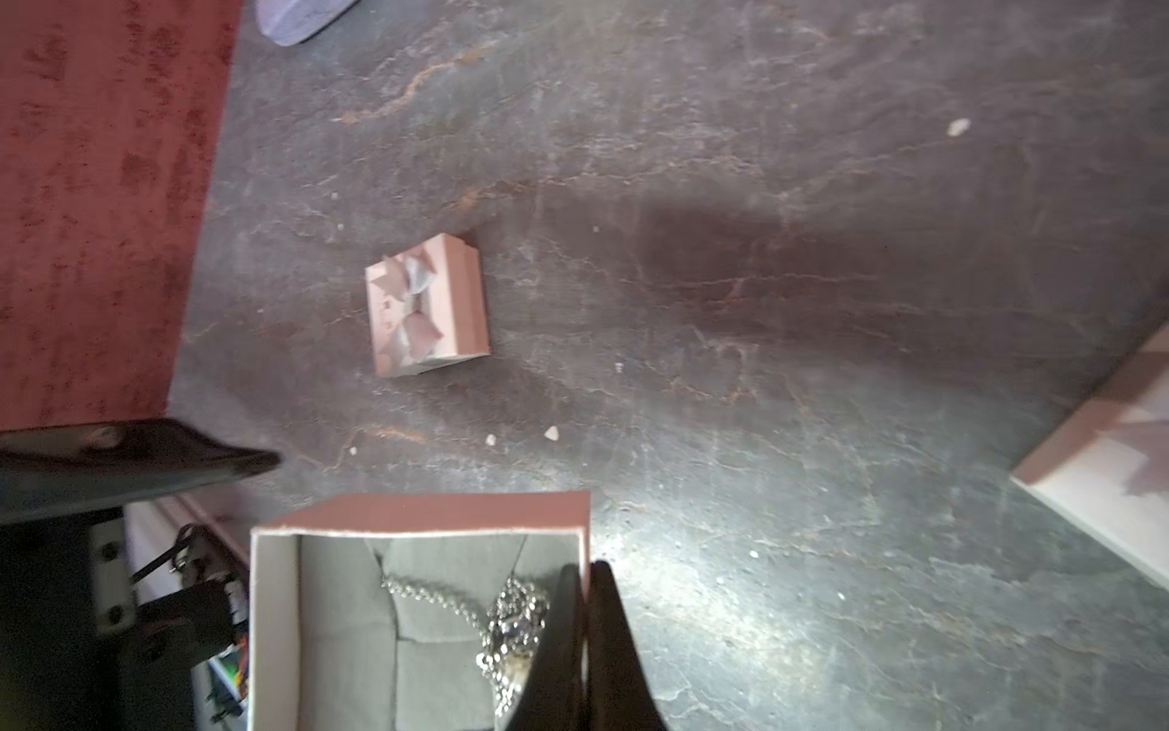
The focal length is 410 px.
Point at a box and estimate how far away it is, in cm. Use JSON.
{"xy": [424, 285], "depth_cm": 26.0}
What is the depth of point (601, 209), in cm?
24.9
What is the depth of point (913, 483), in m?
0.178
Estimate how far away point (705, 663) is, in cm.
21.4
